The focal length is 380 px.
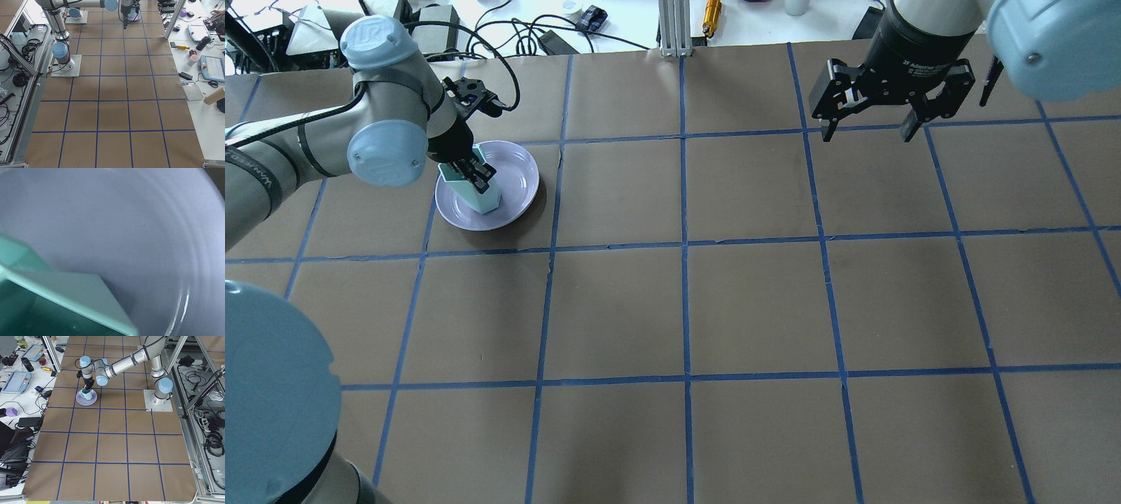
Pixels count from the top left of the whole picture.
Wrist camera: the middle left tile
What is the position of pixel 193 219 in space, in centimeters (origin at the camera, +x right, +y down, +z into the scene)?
(4.7, -1.9, 22.2)

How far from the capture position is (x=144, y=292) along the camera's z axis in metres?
0.23

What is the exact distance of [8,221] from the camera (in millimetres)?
226

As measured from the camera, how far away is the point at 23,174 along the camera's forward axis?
221 millimetres

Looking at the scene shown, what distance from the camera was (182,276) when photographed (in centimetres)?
23.2

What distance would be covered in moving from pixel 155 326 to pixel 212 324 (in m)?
0.03

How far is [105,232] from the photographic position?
0.751ft

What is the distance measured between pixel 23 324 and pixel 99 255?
6.4 centimetres

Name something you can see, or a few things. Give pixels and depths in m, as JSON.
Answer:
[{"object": "plate", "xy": [102, 186], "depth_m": 0.223}]

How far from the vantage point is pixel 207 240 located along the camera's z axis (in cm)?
22.2

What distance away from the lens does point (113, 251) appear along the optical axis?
23.1 cm

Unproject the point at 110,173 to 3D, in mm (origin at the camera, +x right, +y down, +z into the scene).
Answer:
(-1, -46, 222)

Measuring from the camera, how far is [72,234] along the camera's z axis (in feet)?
0.75

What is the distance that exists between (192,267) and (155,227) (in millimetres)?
33

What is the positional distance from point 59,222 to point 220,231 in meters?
0.09
